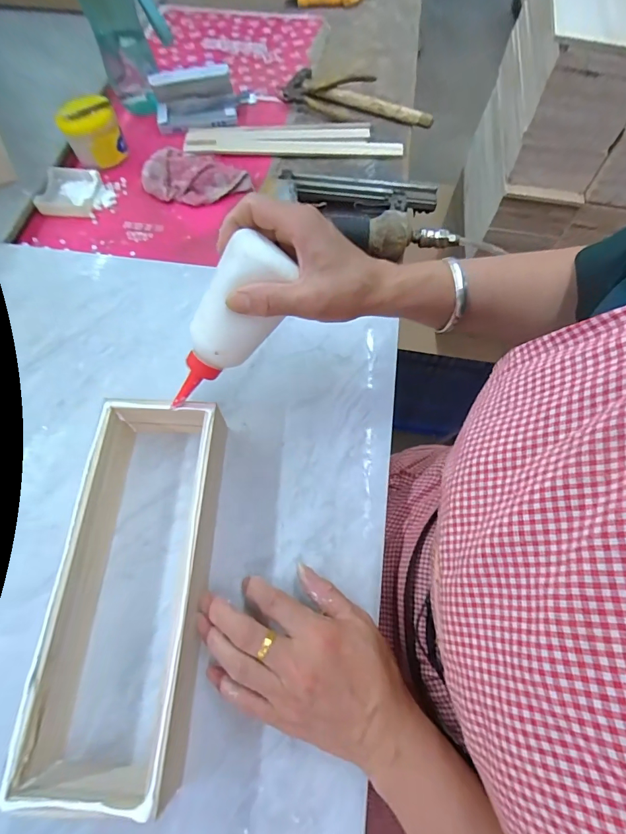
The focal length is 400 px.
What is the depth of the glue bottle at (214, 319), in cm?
31.5
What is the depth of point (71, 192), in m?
0.556
